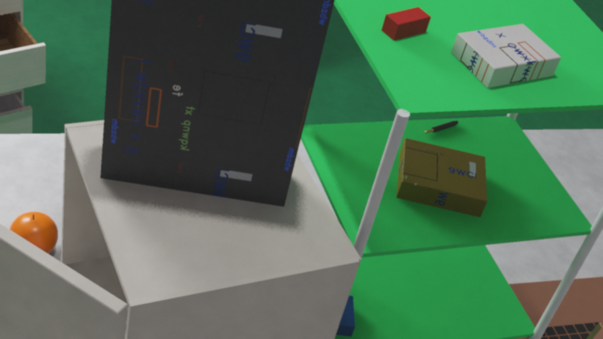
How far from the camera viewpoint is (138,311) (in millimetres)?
797

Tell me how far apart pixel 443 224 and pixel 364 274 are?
0.697 ft

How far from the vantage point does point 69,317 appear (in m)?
0.82

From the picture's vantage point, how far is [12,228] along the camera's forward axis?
133.3cm

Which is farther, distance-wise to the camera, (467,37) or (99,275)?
(99,275)

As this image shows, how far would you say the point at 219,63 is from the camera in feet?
2.66

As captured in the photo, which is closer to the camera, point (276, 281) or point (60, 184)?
point (276, 281)

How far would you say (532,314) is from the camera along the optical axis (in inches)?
57.49

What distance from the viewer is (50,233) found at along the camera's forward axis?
1339 millimetres

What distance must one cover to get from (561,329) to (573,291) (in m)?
0.10

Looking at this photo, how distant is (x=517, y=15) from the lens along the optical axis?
1.02m

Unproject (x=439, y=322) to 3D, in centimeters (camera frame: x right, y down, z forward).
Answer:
(17.6, 19.5, 115.9)

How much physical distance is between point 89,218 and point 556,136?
1.14 m

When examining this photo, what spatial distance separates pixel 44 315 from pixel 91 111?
212.0 centimetres

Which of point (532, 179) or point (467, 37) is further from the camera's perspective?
point (532, 179)

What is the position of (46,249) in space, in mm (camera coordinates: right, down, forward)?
(-376, 118, 1341)

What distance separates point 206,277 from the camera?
2.728 feet

